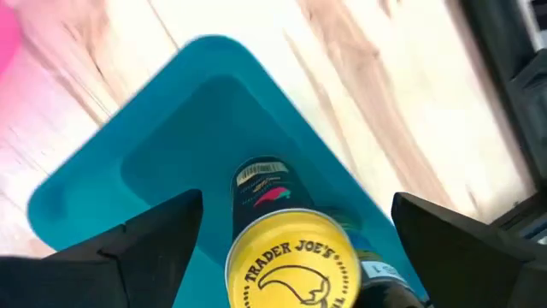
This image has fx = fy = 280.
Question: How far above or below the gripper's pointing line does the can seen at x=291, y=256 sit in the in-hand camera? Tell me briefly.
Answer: 0.9 centimetres down.

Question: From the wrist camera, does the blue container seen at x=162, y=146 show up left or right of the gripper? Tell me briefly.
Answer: Hmm, left.

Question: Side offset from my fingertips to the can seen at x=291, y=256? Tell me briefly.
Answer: I'd say 0.5 centimetres to the left.

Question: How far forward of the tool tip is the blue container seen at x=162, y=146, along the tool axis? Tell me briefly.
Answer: 8.4 centimetres from the fingertips.

